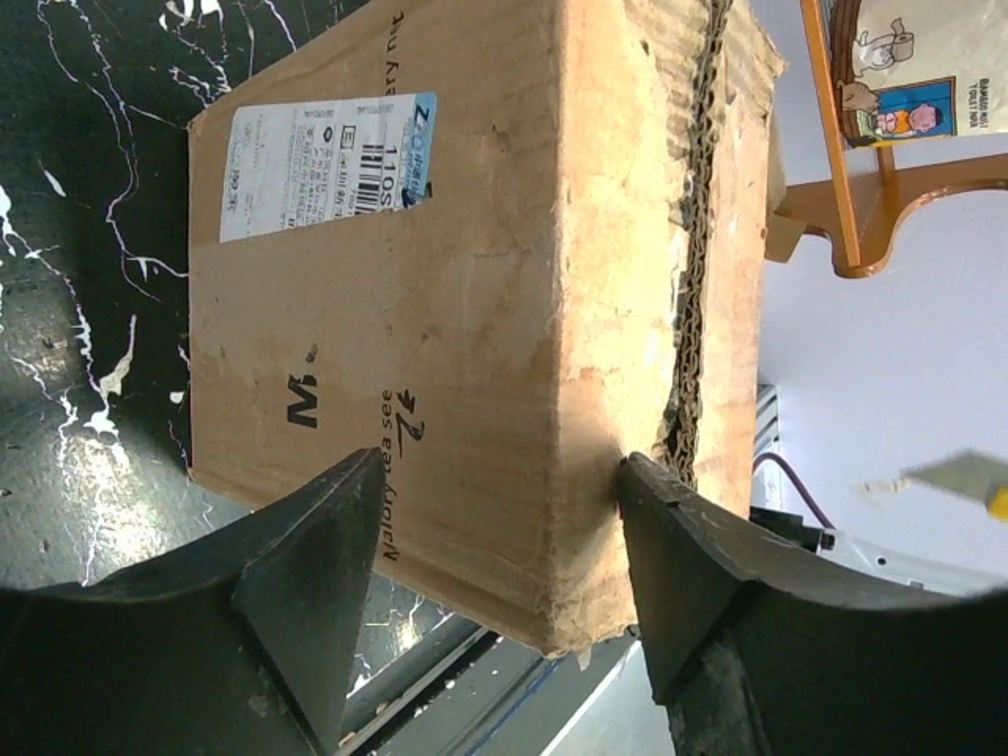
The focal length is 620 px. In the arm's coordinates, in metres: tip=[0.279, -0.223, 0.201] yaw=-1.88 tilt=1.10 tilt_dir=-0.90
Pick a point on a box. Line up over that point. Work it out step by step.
Box: at (481, 331)
Where the gripper would land: (498, 463)
Error right in the picture ≈ -0.010 m
Error up in the picture ≈ 0.031 m
Picture right, in the arm's axes = (cos(yaw), sin(yaw)) = (cos(-1.88), sin(-1.88)) = (-0.304, -0.953)
Picture up, in the arm's axes = (-sin(yaw), cos(yaw)) = (0.953, -0.304)
Move = error right × picture right + error up × picture up = -0.010 × (-0.304, -0.953) + 0.031 × (0.953, -0.304) = (0.033, 0.000) m
Target = tip + move = (0.279, -0.223) + (0.033, 0.000) = (0.312, -0.223) m
Distance to move = √(0.033² + 0.000²) = 0.033 m
Lined up before the move (within 0.02 m)? 0.033 ≥ 0.02, so no
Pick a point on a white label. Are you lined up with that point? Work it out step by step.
White label: at (309, 164)
Where the gripper would land: (498, 463)
Error right in the picture ≈ -0.010 m
Error up in the picture ≈ 0.084 m
Picture right, in the arm's axes = (cos(yaw), sin(yaw)) = (cos(-1.88), sin(-1.88)) = (-0.304, -0.953)
Picture up, in the arm's axes = (-sin(yaw), cos(yaw)) = (0.953, -0.304)
Move = error right × picture right + error up × picture up = -0.010 × (-0.304, -0.953) + 0.084 × (0.953, -0.304) = (0.083, -0.016) m
Target = tip + move = (0.279, -0.223) + (0.083, -0.016) = (0.362, -0.239) m
Distance to move = √(0.083² + (-0.016)²) = 0.085 m
Lined up (within 0.02 m)? 0.085 ≥ 0.02, so no
